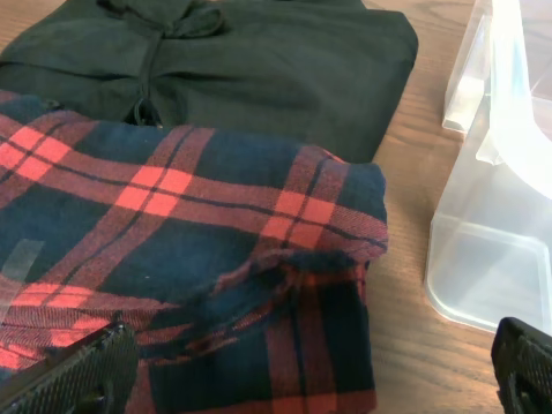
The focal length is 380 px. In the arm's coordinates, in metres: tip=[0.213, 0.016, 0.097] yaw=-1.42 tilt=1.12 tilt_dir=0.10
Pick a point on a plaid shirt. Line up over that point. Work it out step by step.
Plaid shirt: pixel (206, 231)
Where the gripper would land: (285, 401)
Gap right in the picture ≈ -0.042 m
Gap up in the picture ≈ 0.070 m
Picture right, in the arm's axes = (cos(yaw), sin(yaw)) = (cos(-1.42), sin(-1.42)) = (0.150, -0.989)
Picture up, in the arm's axes = (-sin(yaw), cos(yaw)) = (0.989, 0.150)
Move = gap right · picture right + gap up · picture up = -0.042 · (0.150, -0.989) + 0.070 · (0.989, 0.150) = (0.063, 0.052) m
New position = tip + move = (0.213, 0.016) + (0.063, 0.052) = (0.276, 0.068) m
Distance to move = √(0.063² + 0.052²) = 0.082 m
Lined up before moving (within 0.02 m)? 0.082 ≥ 0.02, so no
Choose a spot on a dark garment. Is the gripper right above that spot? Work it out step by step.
Dark garment: pixel (288, 68)
Where the gripper would land: (285, 401)
Gap right in the picture ≈ -0.008 m
Gap up in the picture ≈ 0.202 m
Picture right, in the arm's axes = (cos(yaw), sin(yaw)) = (cos(-1.42), sin(-1.42)) = (0.150, -0.989)
Picture up, in the arm's axes = (-sin(yaw), cos(yaw)) = (0.989, 0.150)
Move = gap right · picture right + gap up · picture up = -0.008 · (0.150, -0.989) + 0.202 · (0.989, 0.150) = (0.199, 0.038) m
New position = tip + move = (0.213, 0.016) + (0.199, 0.038) = (0.412, 0.054) m
Distance to move = √(0.199² + 0.038²) = 0.203 m
Lined up (within 0.02 m)? 0.203 ≥ 0.02, so no
